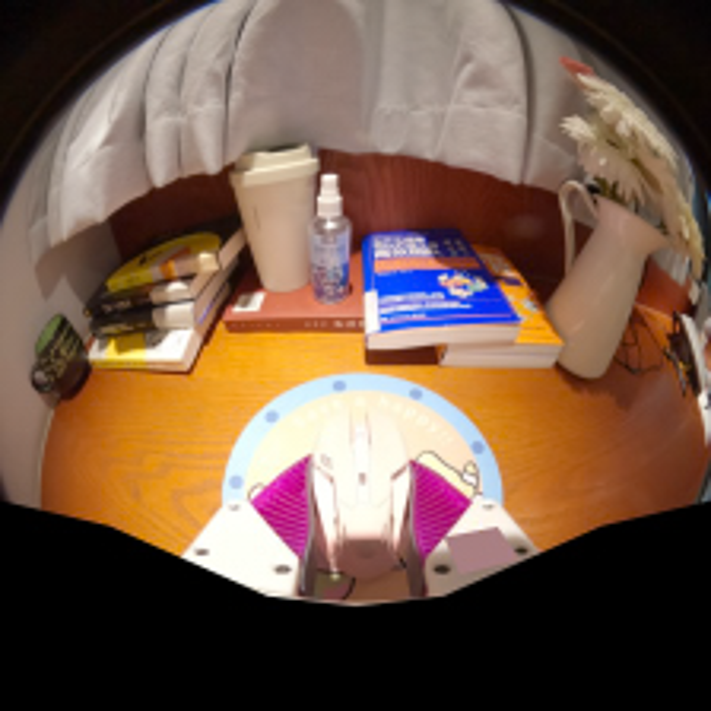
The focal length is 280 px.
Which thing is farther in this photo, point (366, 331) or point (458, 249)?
point (458, 249)

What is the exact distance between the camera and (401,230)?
37.0cm

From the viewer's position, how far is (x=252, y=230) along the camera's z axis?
0.252 m

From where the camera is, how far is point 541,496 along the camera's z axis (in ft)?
0.566

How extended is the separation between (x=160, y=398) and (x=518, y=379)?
1.251 feet

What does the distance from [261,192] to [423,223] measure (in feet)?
0.792

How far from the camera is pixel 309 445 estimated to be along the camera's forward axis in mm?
212

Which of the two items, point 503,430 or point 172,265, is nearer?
point 503,430

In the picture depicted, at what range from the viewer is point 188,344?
256 millimetres

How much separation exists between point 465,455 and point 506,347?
116mm

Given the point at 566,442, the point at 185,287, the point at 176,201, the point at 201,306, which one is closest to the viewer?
the point at 566,442

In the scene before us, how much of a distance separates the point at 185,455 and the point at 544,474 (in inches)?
12.55

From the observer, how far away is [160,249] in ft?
0.939

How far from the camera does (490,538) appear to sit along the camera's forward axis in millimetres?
71

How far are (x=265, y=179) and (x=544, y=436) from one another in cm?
35.0

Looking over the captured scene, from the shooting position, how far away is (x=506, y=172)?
0.540 feet

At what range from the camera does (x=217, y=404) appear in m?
0.237

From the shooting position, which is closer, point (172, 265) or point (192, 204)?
point (172, 265)

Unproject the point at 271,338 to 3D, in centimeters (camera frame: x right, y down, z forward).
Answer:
(-9.3, -1.8, 29.6)

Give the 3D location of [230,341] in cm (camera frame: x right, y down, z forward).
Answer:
(-14.3, -1.5, 29.3)

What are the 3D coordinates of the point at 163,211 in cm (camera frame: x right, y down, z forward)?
(-30.5, -22.7, 31.1)

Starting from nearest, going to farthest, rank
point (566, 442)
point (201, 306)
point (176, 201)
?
point (566, 442) < point (201, 306) < point (176, 201)

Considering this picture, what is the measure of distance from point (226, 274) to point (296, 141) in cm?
19.2
